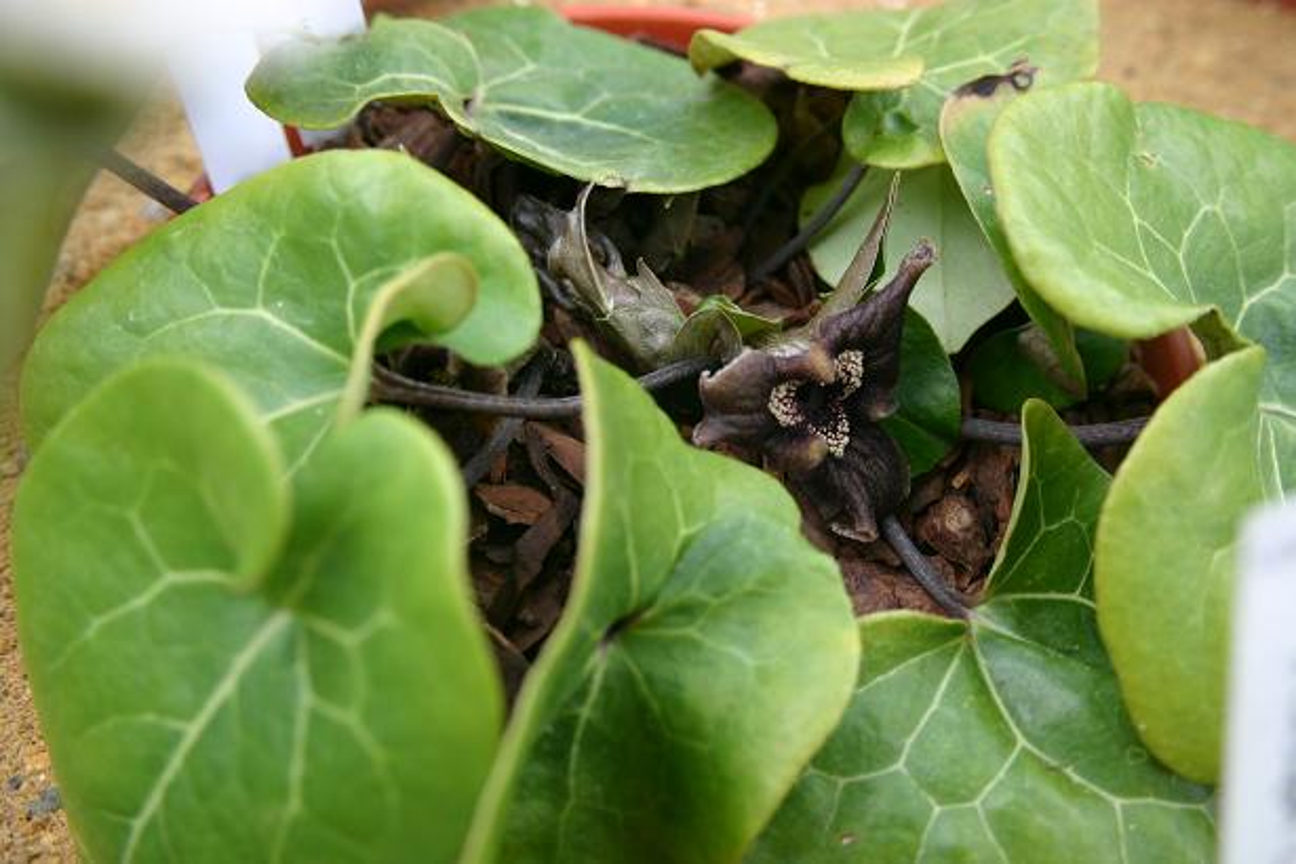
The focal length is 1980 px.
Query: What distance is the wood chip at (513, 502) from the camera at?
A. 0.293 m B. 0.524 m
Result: A
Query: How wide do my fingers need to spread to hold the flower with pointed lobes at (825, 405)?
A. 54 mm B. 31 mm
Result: B
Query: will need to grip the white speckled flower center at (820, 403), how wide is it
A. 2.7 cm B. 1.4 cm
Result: B
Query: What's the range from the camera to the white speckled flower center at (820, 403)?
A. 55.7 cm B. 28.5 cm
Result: B
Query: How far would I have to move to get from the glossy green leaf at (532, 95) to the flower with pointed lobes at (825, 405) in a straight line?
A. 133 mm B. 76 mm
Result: B
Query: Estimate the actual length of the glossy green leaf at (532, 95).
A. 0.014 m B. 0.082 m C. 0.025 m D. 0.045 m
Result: B
